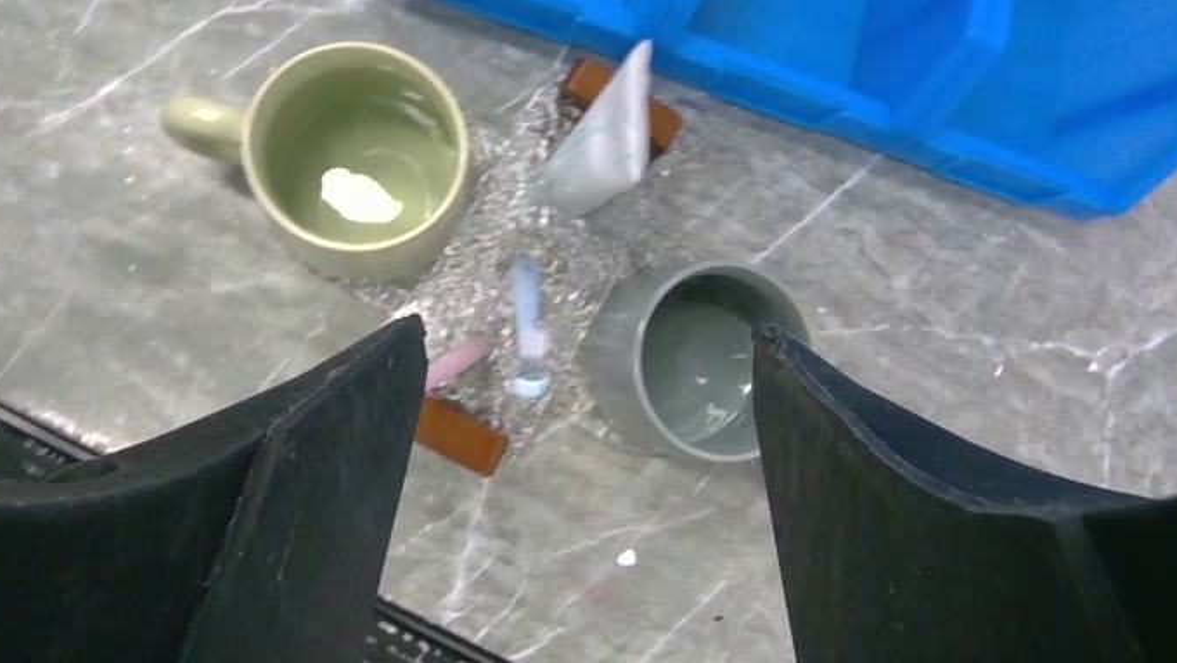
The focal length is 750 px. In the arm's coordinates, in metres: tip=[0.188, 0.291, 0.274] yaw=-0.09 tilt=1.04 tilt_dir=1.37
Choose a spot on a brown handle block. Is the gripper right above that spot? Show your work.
Brown handle block: at (454, 433)
Going straight down, the gripper lands at: (519, 351)
Gap right in the image ≈ -0.027 m
Gap up in the image ≈ -0.036 m
Image right, in the arm's axes = (cos(yaw), sin(yaw)) = (cos(-0.09), sin(-0.09)) = (0.996, -0.090)
Image up, in the arm's axes = (-sin(yaw), cos(yaw)) = (0.090, 0.996)
Move = gap right × image right + gap up × image up = -0.027 × (0.996, -0.090) + (-0.036) × (0.090, 0.996) = (-0.030, -0.033) m
Goal = tip + move = (0.188, 0.291) + (-0.030, -0.033) = (0.158, 0.258) m
Length of the move = √((-0.030)² + (-0.033)²) = 0.045 m
Lined up (within 0.02 m)? 0.045 ≥ 0.02, so no
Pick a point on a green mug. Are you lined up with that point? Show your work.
Green mug: at (347, 142)
Going straight down, the gripper lands at: (519, 351)
Gap right in the image ≈ -0.088 m
Gap up in the image ≈ 0.109 m
Image right, in the arm's axes = (cos(yaw), sin(yaw)) = (cos(-0.09), sin(-0.09)) = (0.996, -0.090)
Image up, in the arm's axes = (-sin(yaw), cos(yaw)) = (0.090, 0.996)
Move = gap right × image right + gap up × image up = -0.088 × (0.996, -0.090) + 0.109 × (0.090, 0.996) = (-0.078, 0.116) m
Goal = tip + move = (0.188, 0.291) + (-0.078, 0.116) = (0.110, 0.407) m
Length of the move = √((-0.078)² + 0.116²) = 0.140 m
Lined up (within 0.02 m)? 0.140 ≥ 0.02, so no
